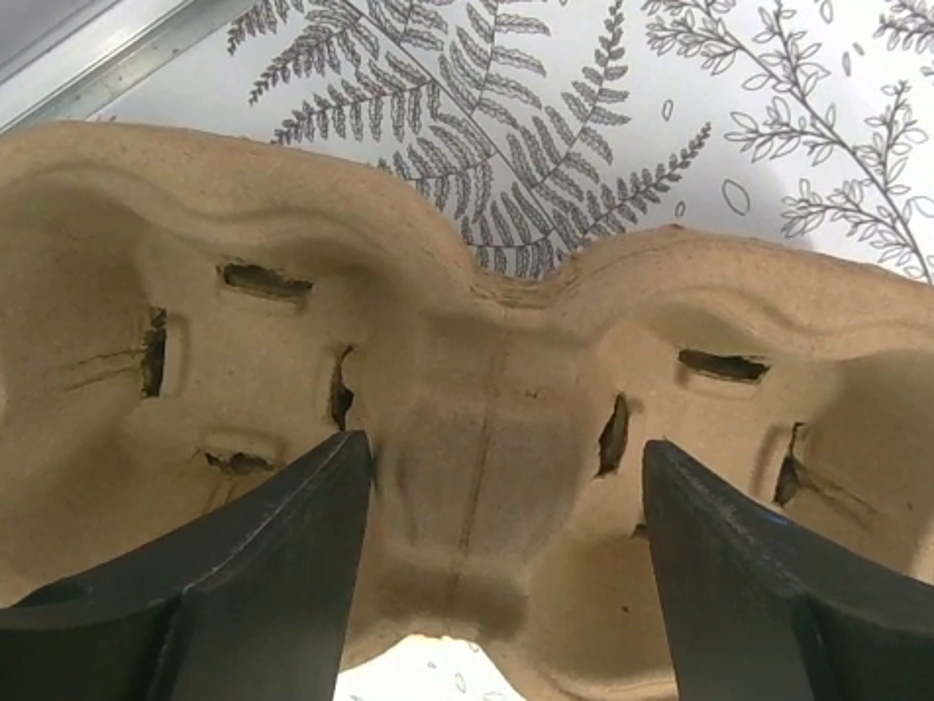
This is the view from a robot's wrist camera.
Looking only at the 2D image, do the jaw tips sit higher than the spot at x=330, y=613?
yes
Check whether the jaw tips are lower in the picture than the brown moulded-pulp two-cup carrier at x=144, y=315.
yes
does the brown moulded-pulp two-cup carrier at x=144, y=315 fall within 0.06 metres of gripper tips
no
